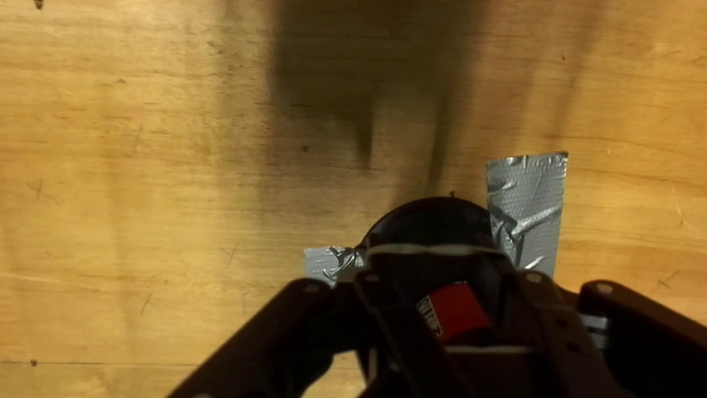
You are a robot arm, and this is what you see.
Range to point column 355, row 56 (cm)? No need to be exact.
21
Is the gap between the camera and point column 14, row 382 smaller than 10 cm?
No
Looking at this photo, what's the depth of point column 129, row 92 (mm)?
209
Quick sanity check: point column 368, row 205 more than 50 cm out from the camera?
No
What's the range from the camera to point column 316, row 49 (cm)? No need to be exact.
21
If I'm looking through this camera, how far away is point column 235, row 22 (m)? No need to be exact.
0.20
